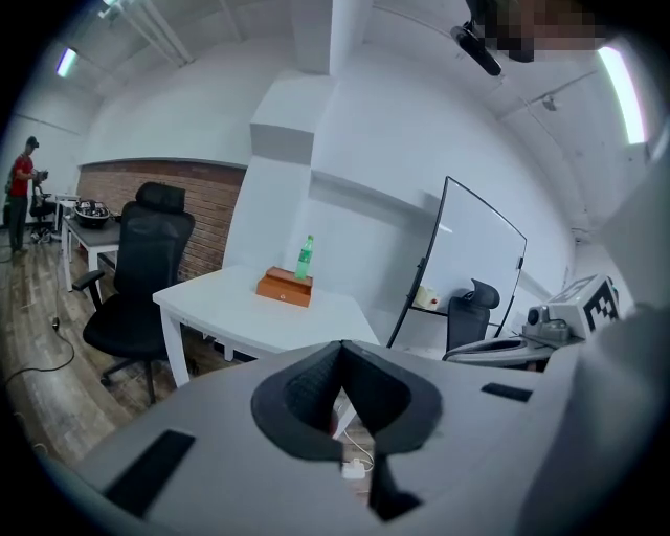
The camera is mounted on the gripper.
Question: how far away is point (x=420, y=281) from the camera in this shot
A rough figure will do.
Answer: Point (x=420, y=281) sits about 0.90 metres away.

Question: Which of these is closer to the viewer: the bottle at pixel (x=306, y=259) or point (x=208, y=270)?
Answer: The bottle at pixel (x=306, y=259) is in front.

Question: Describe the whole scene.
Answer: A wide fisheye view shows an office-like room with white walls, a strip of brick and a wood-look floor, with dark gripper jaws in the foreground. Several pieces of furniture are spread around, including tables and black office chairs. Someone in a red top is standing in the background on the left.

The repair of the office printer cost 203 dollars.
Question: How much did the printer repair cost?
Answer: The printer repair cost 203 dollars.

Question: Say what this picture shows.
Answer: It shows a gripper's fisheye view of a bright workspace with tables, chairs and a few items set out.

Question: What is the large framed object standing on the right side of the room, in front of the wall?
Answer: It is a whiteboard on a stand.

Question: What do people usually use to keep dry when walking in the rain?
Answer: People usually use an umbrella or a raincoat.

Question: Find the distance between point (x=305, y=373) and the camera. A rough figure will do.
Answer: Maybe 0.06 metres.

